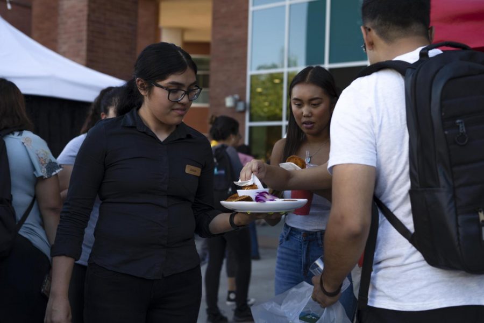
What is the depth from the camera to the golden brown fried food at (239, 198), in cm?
239.1
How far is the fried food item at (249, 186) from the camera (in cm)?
242.0
